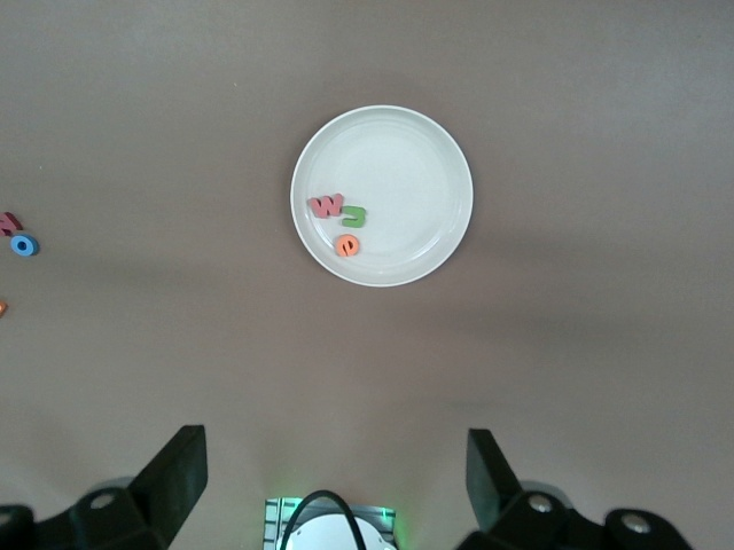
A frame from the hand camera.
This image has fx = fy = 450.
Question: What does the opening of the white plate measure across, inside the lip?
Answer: Approximately 18.8 cm

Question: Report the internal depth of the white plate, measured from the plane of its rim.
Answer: Approximately 2.1 cm

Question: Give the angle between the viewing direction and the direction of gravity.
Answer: Approximately 20°

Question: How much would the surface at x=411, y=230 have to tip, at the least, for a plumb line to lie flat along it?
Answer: Approximately 88°

